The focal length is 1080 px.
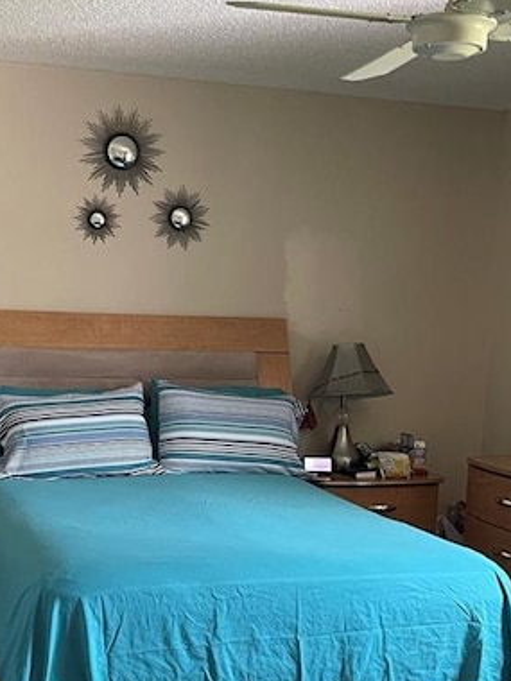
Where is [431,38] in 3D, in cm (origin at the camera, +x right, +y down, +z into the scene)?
(47, -80, 306)

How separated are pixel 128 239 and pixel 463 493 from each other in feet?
7.08

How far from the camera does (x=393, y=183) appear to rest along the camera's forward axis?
17.7ft

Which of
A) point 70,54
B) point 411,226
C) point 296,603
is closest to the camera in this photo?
point 296,603

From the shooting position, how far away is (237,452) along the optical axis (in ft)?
15.0

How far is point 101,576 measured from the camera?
2.81 m

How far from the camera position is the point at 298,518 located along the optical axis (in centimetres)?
363

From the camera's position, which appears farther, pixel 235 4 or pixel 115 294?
pixel 115 294

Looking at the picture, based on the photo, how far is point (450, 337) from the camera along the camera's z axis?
5.53 meters

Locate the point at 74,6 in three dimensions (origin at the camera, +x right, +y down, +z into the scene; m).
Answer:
(-0.63, -1.15, 3.88)

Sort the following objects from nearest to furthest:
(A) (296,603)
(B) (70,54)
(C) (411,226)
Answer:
(A) (296,603) → (B) (70,54) → (C) (411,226)

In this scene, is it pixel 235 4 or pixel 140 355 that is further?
pixel 140 355

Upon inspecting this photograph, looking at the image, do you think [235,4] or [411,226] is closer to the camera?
[235,4]

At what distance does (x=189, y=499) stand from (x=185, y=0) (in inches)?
67.5

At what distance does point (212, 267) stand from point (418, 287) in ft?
3.54

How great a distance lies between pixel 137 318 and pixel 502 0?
2480 mm

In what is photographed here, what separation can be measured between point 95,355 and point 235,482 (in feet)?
3.11

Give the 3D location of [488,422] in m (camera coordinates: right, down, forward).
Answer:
(1.18, 0.42, 5.55)

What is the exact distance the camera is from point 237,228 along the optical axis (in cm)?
513

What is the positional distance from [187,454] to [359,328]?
1.28 meters

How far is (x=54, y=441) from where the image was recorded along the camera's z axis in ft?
14.1

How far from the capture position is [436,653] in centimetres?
306

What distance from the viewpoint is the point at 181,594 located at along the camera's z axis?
9.25 ft
